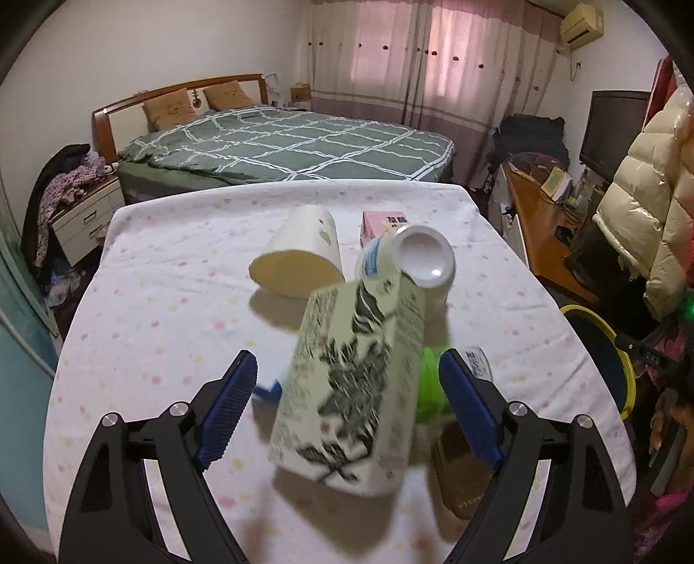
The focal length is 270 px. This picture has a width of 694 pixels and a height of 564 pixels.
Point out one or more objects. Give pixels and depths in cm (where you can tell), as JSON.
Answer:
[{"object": "tipped paper cup", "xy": [299, 256], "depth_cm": 21.6}, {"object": "bin", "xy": [607, 347]}, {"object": "bed", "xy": [295, 143], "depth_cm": 131.5}, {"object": "pink box", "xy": [382, 226]}, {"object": "white dotted cloth", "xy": [165, 313], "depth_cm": 21.8}, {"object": "pale green carton", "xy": [351, 386], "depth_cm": 12.2}]

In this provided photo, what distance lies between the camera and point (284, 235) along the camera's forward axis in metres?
0.230

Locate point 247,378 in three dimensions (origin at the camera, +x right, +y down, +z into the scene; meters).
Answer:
(-0.040, 0.039, 0.101)

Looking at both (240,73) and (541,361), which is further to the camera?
(240,73)

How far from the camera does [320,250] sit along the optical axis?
22.0cm

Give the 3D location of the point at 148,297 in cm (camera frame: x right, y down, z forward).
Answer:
(-20.9, 1.3, 22.8)

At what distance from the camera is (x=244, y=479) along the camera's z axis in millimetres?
131

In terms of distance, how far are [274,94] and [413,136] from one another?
2.047 m

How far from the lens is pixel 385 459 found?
0.319 ft

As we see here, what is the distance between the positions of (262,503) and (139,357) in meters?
0.162

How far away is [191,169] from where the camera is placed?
1021mm

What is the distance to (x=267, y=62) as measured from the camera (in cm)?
219.9

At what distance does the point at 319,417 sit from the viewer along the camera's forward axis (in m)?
0.122

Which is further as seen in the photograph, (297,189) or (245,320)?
(297,189)

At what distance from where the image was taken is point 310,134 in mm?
1503

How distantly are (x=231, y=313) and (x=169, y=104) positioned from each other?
2.315m

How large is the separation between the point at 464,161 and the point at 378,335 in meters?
2.967

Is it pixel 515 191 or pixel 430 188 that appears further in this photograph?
pixel 515 191
